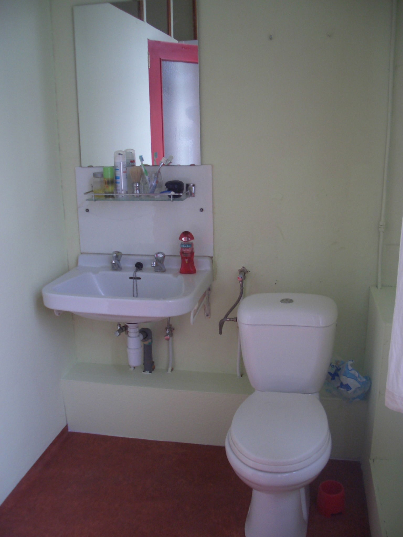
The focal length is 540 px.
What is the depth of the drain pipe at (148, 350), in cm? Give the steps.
Opposite edges: (145, 327), (150, 373)
Actual size ≈ 22.4 cm
Size in the image = √((150 − 145)² + (373 − 327)²) = 46 px
Depth = focal length × actual size ÷ size in the image = 540 × 22.4 ÷ 46 = 263.0 cm
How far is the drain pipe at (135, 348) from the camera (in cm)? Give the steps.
Opposite edges: (131, 323), (133, 369)
Actual size ≈ 21.0 cm
Size in the image = √((133 − 131)² + (369 − 323)²) = 46 px
Depth = focal length × actual size ÷ size in the image = 540 × 21.0 ÷ 46 = 246.5 cm
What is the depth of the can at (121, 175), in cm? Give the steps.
Opposite edges: (119, 150), (122, 194)
Actual size ≈ 20.0 cm
Size in the image = √((122 − 119)² + (194 − 150)²) = 44 px
Depth = focal length × actual size ÷ size in the image = 540 × 20.0 ÷ 44 = 245.5 cm
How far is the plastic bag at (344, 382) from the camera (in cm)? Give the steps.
Opposite edges: (325, 382), (370, 382)
Actual size ≈ 20.5 cm
Size in the image = 370 − 325 = 45 px
Depth = focal length × actual size ÷ size in the image = 540 × 20.5 ÷ 45 = 246.0 cm
